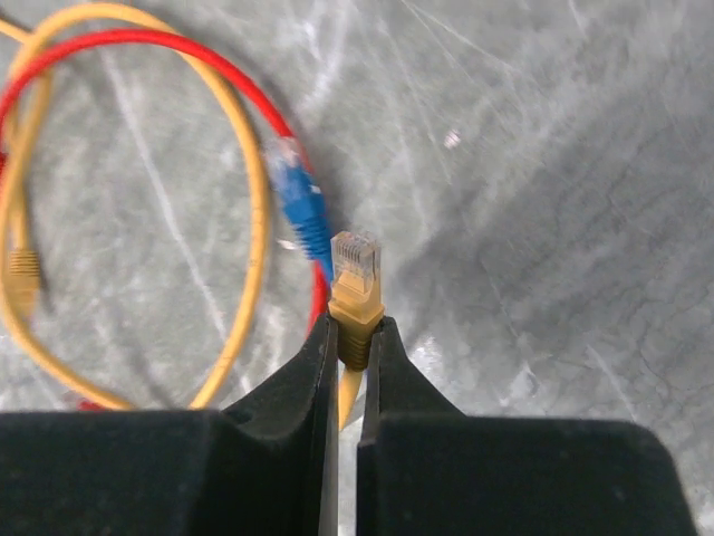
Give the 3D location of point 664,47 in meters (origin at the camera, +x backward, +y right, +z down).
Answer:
(-0.131, 0.086, -0.062)

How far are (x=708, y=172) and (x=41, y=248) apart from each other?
30.2 centimetres

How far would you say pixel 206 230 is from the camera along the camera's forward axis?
214 mm

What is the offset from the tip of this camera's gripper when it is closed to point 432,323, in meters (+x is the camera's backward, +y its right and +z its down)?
(-0.023, 0.026, 0.002)

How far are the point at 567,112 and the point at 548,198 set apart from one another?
2.6cm

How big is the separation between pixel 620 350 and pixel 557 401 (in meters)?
0.03

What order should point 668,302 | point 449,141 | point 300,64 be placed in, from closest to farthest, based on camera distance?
point 668,302
point 449,141
point 300,64

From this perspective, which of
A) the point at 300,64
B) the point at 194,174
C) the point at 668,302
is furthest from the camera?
the point at 194,174

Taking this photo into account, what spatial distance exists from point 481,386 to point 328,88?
0.12 meters

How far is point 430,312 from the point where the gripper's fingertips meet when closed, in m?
0.03

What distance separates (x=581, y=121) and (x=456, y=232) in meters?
0.05

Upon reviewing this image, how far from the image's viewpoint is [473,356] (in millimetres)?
167

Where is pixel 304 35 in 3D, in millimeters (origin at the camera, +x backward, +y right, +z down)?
(-181, -20, -87)

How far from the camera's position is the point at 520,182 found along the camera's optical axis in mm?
153

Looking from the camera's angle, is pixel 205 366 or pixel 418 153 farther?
pixel 205 366

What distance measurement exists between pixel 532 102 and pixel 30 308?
0.28 metres

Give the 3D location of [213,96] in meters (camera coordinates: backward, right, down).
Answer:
(-0.203, -0.059, -0.071)

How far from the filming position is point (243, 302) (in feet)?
0.66

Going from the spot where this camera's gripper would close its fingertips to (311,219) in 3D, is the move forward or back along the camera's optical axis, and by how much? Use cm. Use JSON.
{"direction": "forward", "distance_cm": 2.4}

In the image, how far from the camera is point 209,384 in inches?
8.57

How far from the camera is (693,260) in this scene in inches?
5.26

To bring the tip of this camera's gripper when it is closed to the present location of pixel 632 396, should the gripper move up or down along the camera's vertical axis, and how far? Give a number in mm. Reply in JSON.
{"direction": "down", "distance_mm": 22}

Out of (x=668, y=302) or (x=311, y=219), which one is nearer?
(x=668, y=302)

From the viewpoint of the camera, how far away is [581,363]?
151mm

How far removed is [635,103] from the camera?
0.444 feet

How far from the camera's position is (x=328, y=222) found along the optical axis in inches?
7.21

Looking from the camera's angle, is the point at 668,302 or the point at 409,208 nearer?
the point at 668,302
